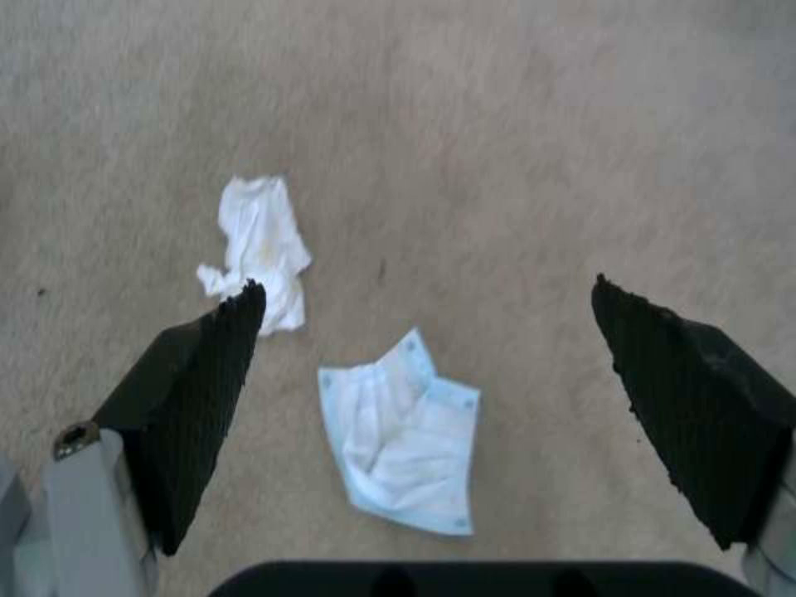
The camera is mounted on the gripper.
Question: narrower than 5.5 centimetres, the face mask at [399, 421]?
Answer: Nope.

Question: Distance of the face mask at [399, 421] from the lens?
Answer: Around 31.2 centimetres.

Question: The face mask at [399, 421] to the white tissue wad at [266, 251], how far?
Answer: Around 15.5 centimetres.

